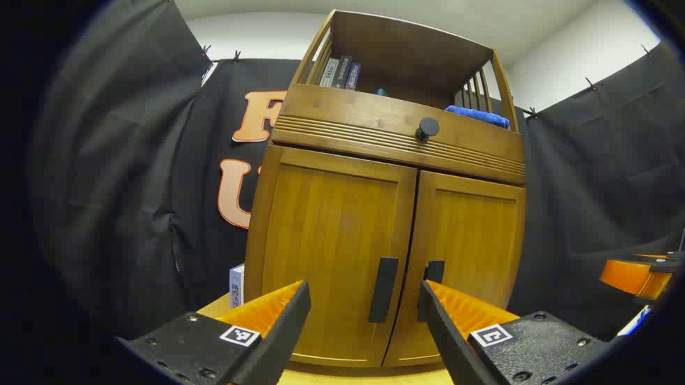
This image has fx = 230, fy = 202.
(1) depth of the small box at pixel 236,284
Solution: roughly 20.4 in
(2) distance from camera to the round black knob at pixel 427,128?
Solution: roughly 13.5 in
(3) Tell me the distance between the spot at pixel 504,160 and the blue cloth at pixel 477,116.
Solution: roughly 5.2 in
